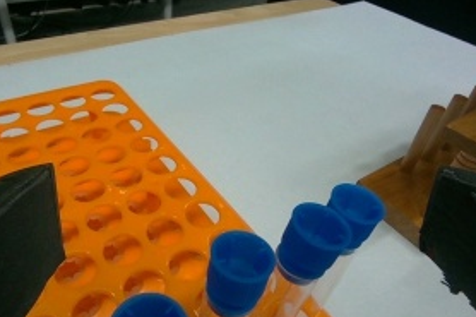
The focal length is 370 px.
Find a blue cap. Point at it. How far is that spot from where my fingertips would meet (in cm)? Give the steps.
Where the fingertips would meet: at (237, 189), depth ≈ 11.4 cm
Blue cap: at (242, 263), depth ≈ 9.1 cm
Forward = object depth − fingertip depth = 9.1 − 11.4 = -2.3 cm
Right of the fingertips ≈ -0.1 cm
Down from the fingertips ≈ 1.7 cm
Distance = √(forward² + right² + down²) = √((-2.3)² + (-0.1)² + 1.7²) = 2.9 cm
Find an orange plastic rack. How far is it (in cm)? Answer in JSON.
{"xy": [146, 213], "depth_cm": 20.3}
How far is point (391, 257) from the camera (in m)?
0.245
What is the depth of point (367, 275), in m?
0.234
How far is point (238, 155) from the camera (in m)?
0.313
